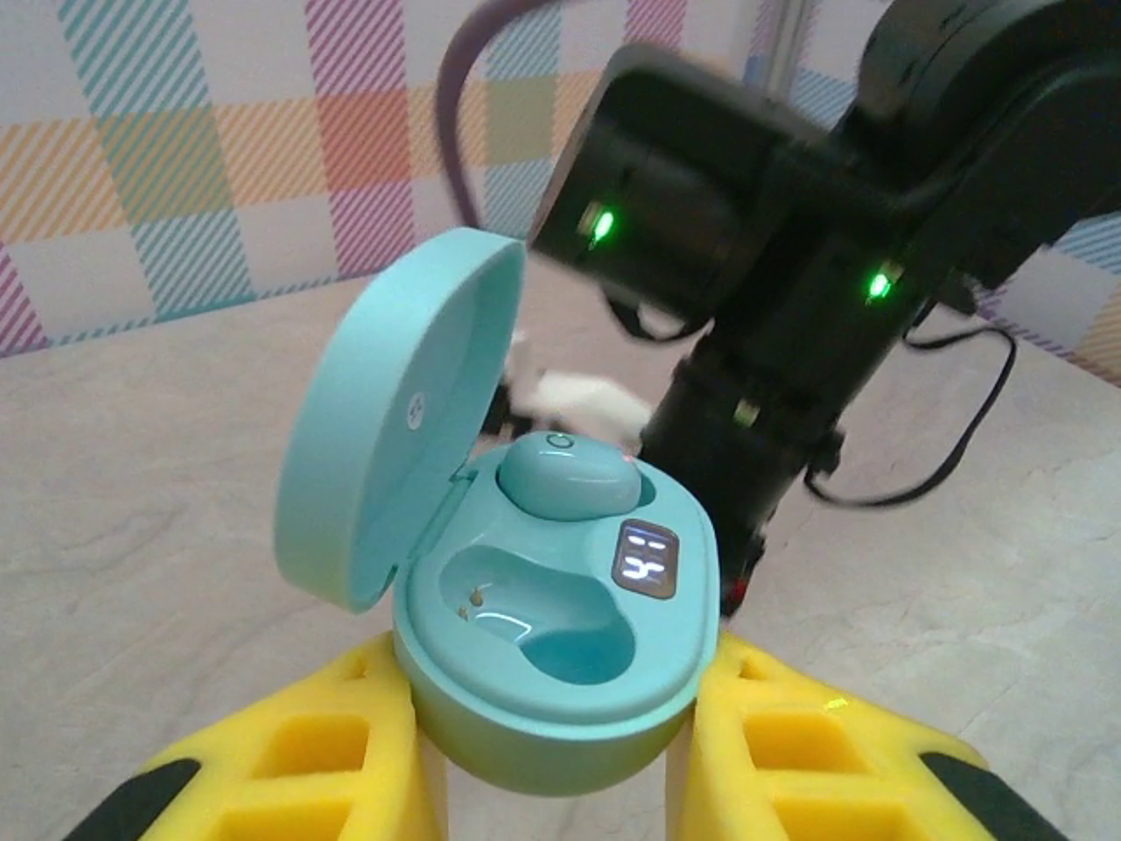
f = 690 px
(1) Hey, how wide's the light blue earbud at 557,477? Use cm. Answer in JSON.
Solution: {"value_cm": 1.3}
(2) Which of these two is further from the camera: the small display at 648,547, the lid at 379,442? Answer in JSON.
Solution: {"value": "small display"}
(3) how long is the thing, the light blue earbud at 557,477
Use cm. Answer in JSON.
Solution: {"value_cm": 2.1}
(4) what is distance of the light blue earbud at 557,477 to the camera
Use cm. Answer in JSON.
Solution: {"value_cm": 9.8}
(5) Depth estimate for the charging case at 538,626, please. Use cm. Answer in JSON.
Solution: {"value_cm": 8.5}
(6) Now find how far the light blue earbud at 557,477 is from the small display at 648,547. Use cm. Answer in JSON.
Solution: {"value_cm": 1.6}
